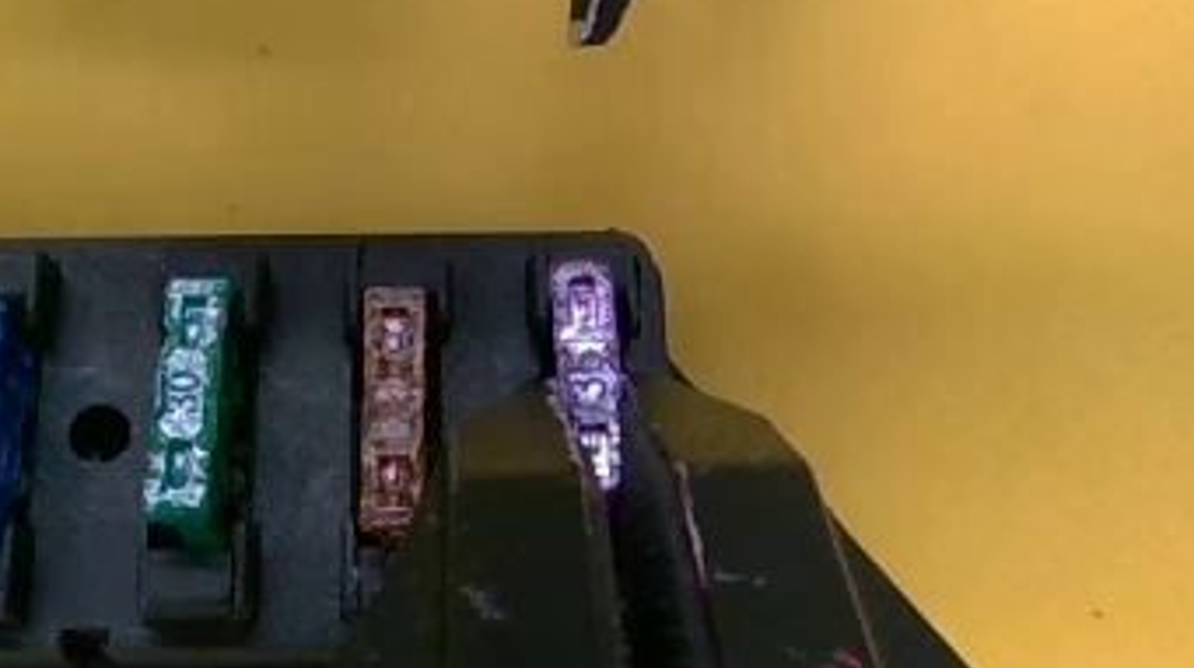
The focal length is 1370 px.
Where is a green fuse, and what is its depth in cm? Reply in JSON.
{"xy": [194, 414], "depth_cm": 10.0}
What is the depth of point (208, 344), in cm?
10.3
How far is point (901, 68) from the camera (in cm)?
15.0
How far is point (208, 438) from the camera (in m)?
0.099
